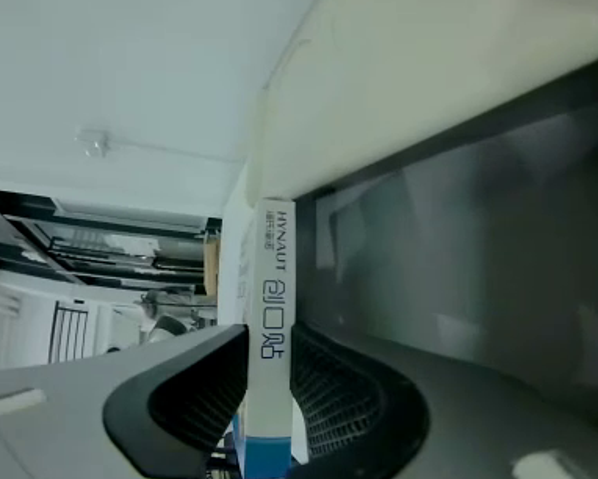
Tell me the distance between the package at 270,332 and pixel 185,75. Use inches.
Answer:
Approx. 23.6 in
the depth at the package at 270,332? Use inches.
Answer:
Approx. 4.2 in
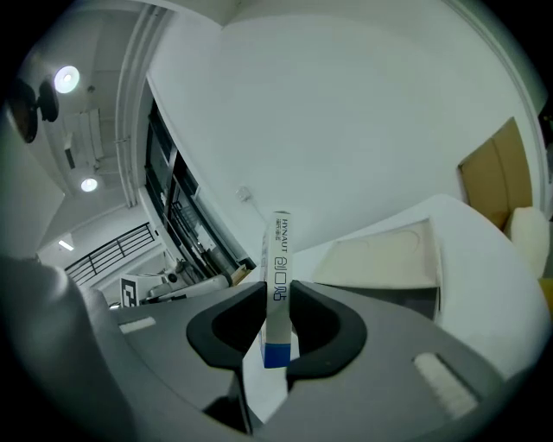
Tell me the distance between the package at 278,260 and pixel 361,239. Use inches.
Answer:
Approx. 10.3 in
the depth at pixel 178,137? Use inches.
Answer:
Approx. 39.2 in
